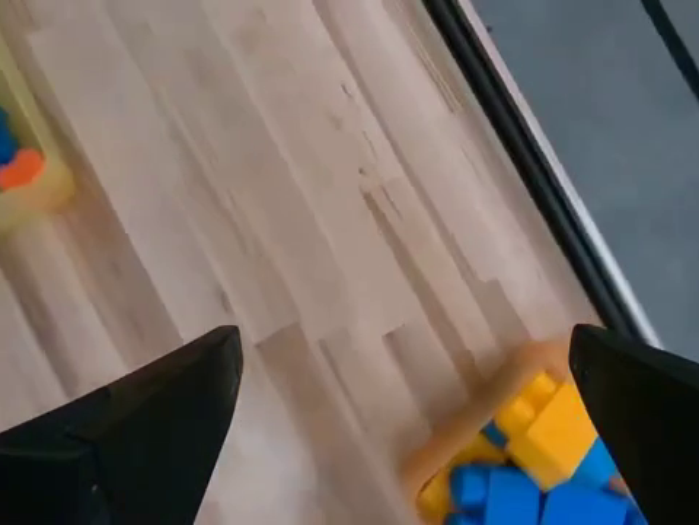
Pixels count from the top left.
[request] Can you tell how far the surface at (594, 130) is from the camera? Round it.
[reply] Around 58 inches
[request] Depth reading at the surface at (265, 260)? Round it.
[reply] Around 15 inches
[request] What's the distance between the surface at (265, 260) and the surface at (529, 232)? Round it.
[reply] Around 9 inches
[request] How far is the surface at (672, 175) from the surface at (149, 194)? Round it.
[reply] Around 65 inches
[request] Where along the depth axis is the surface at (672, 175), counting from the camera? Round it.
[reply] Around 59 inches
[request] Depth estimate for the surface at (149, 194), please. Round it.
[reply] Around 15 inches
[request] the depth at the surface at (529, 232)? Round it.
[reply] Around 16 inches
